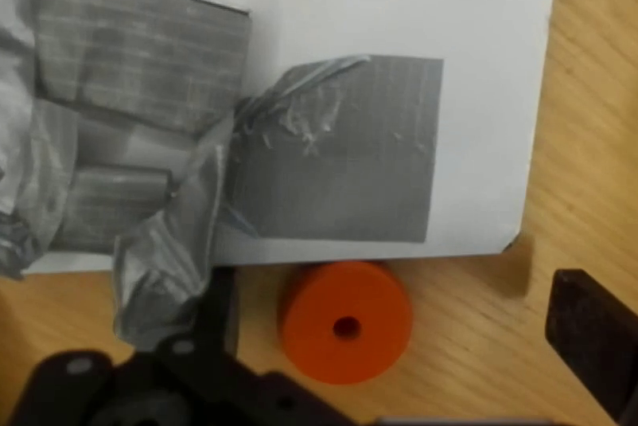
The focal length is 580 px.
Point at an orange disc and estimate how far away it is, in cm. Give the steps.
Location: (344, 309)
Edges: (278, 322), (411, 322)
Size in the image = 411 - 278 = 133 px
True size ≈ 3.5 cm
Distance from the camera = focal length × true size / size in the image = 580 × 3.5 / 133 = 15.3 cm
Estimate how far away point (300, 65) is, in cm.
13.4
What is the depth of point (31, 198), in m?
0.121
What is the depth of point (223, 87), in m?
0.123
